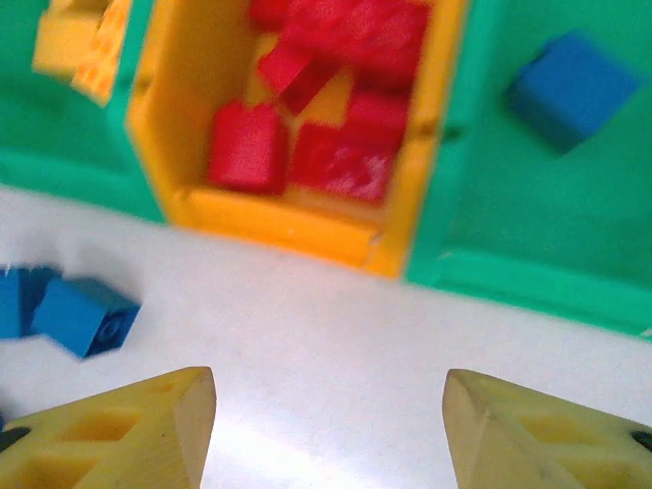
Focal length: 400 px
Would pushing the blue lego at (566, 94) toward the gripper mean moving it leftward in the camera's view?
yes
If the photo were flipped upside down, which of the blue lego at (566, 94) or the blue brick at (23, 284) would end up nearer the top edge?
the blue brick
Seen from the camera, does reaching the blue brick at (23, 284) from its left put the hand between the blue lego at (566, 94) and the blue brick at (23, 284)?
no
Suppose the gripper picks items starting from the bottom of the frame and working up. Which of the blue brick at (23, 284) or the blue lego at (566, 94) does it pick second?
the blue lego
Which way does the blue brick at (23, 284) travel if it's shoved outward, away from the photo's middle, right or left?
left
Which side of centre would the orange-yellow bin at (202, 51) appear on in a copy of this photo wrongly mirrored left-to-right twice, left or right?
left
